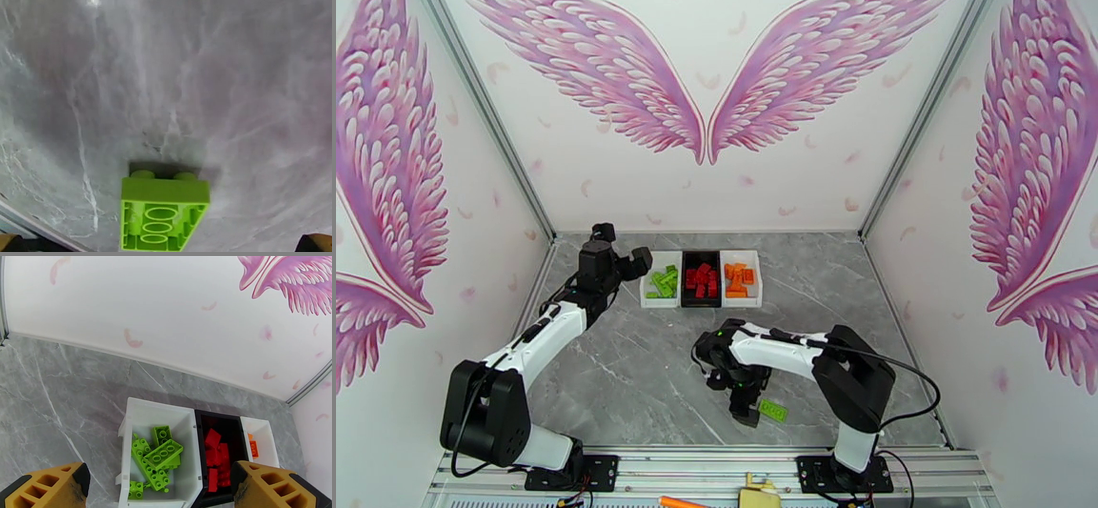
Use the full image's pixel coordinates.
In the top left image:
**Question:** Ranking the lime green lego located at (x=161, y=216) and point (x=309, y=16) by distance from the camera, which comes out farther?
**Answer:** The lime green lego located at (x=161, y=216)

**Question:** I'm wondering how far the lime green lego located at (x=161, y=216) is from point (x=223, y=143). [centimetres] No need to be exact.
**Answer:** 4 centimetres

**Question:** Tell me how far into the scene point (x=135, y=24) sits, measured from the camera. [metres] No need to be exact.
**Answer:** 0.07 metres

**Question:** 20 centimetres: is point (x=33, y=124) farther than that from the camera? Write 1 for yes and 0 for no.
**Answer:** 0

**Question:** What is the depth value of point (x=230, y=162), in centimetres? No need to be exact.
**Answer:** 12 centimetres

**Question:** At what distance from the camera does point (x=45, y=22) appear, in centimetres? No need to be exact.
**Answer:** 7 centimetres

